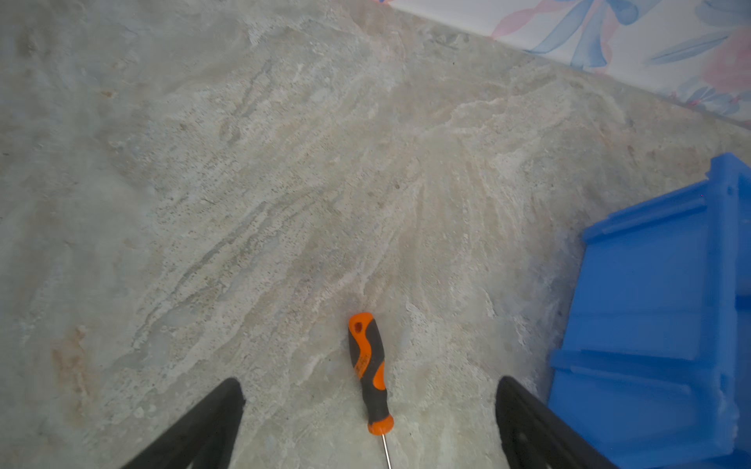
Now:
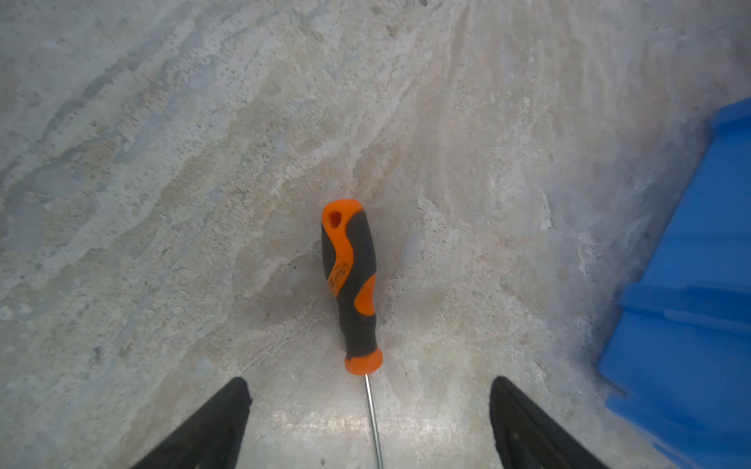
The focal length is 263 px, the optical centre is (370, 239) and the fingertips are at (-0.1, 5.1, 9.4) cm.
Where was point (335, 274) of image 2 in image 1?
[360, 363]
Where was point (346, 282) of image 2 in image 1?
[367, 368]
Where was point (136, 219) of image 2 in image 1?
[228, 336]
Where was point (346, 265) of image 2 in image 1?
[367, 356]
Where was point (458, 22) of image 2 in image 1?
[418, 195]
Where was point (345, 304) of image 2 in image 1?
[367, 383]
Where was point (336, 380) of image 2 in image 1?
[361, 444]
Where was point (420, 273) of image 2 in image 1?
[412, 356]
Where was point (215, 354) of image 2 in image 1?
[277, 430]
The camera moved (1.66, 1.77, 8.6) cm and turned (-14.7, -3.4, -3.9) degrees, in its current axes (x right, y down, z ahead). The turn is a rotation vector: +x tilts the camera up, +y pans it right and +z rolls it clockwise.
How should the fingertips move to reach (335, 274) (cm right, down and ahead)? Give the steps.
Match in image 1: (360, 363)
Lens distortion: small, but non-square pixels can throw off triangulation
Depth ≈ 12.1 cm
Right of the camera = (x - centre x) * depth / focal length = (335 - 370) * 12.1 / 263 = -1.6 cm
Down from the camera = (y - centre y) * depth / focal length = (274 - 239) * 12.1 / 263 = 1.6 cm
Offset = (right, down, depth) - fingertips = (-1.6, 1.6, 12.1) - (-0.1, 5.1, 9.4) = (-1.5, -3.5, 2.7) cm
Between the fingers? no
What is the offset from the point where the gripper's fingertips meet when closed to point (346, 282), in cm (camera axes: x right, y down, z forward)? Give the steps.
Match in image 1: (367, 368)
Lens distortion: small
With the camera's turn undone = (367, 368) rotated by (14.7, 3.4, 3.9) degrees = (376, 292)
Shift in x = 376 - 346 = 30 px
Pixels from centre = 376 - 370 = 6 px
Depth = (focal length * move right - pixels from centre * move ahead) / shift = (263 * 1.66 - 6 * 8.6) / 30 = (436.58 - 51.6) / 30 = 384.98 / 30 = 12.8 cm
Right of the camera = (x - centre x) * depth / focal length = (346 - 370) * 12.8 / 263 = -1.2 cm
Down from the camera = (y - centre y) * depth / focal length = (282 - 239) * 12.8 / 263 = 2.1 cm
Offset = (right, down, depth) - fingertips = (-1.2, 2.1, 12.8) - (-0.1, 5.1, 9.4) = (-1.1, -3.0, 3.4) cm
Between the fingers? no
